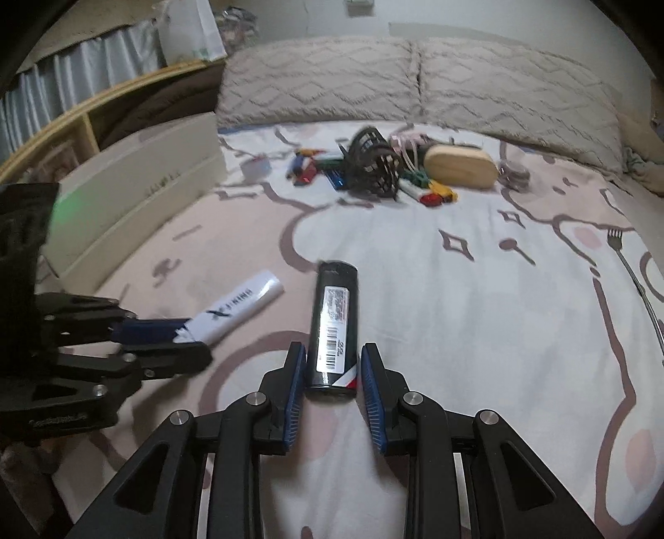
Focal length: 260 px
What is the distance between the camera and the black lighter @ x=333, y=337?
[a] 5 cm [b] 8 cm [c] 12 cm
c
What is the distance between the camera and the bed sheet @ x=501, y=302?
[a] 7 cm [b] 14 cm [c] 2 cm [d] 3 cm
b
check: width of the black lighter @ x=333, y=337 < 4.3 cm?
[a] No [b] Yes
b
